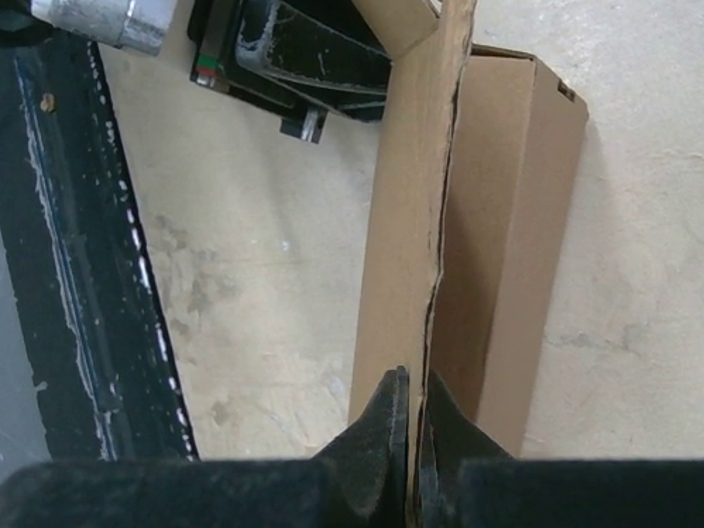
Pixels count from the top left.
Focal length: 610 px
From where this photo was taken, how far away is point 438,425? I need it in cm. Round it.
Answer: 10cm
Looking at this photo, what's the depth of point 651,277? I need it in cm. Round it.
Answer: 26cm
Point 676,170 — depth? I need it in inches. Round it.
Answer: 10in
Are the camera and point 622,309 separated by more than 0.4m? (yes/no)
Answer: no
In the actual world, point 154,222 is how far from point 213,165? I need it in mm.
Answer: 56mm
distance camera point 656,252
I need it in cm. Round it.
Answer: 26cm
